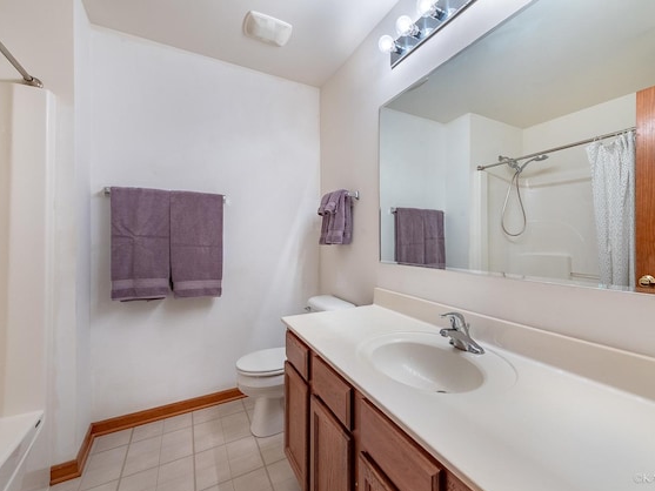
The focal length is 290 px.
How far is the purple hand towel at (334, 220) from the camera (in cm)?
189.8
